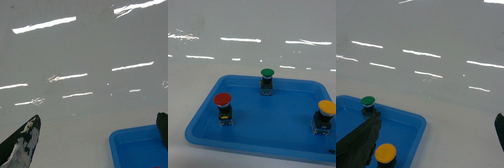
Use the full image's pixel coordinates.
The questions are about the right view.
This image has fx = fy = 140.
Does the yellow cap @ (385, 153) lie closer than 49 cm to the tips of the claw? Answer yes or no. Yes
